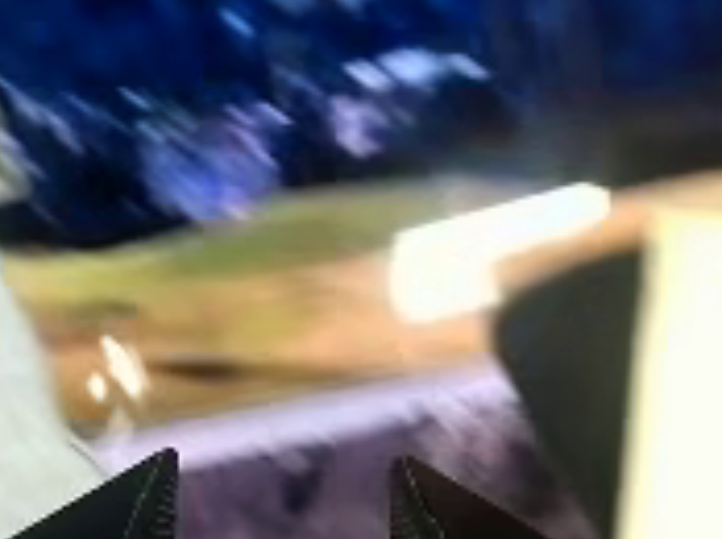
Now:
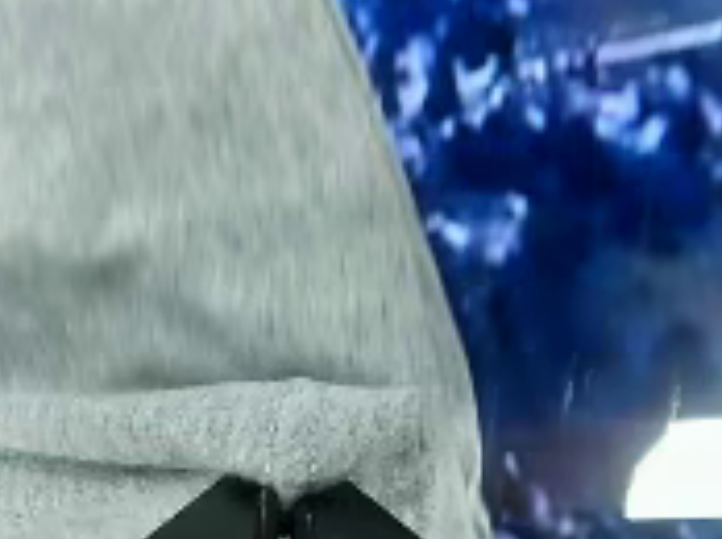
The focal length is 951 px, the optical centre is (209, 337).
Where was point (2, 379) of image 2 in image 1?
out of view
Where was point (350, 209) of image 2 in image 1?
out of view
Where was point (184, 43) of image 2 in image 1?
out of view
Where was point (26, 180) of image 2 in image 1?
out of view
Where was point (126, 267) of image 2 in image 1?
out of view
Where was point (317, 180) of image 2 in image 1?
out of view
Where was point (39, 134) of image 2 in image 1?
out of view
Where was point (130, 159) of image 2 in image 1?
out of view
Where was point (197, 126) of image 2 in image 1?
out of view
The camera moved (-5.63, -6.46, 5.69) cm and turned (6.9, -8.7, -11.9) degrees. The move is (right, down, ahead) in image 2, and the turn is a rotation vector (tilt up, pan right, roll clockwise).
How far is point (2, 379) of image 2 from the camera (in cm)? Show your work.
Same point in image 1: out of view, so can't triangulate
Depth ≈ 20.8 cm
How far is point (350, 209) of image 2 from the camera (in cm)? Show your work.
Same point in image 1: out of view, so can't triangulate
Depth ≈ 18.7 cm
